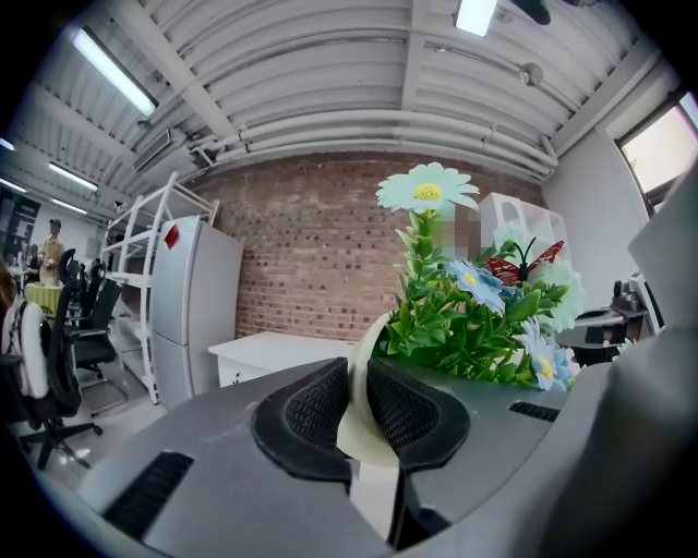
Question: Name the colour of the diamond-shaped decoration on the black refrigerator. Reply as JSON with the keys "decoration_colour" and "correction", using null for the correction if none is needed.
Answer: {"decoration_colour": "red", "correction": "The refrigerator is silver-grey, not black."}

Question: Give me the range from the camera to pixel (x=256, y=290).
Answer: approx. 133 centimetres

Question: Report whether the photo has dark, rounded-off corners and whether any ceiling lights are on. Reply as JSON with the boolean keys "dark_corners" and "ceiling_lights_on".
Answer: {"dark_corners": true, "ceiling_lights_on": true}

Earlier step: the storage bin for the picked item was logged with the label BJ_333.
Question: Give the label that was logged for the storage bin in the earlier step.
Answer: BJ_333

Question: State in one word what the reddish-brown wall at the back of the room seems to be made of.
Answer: Brick

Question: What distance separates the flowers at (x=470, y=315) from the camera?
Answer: approx. 12 centimetres

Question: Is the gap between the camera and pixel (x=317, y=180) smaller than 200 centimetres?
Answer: yes

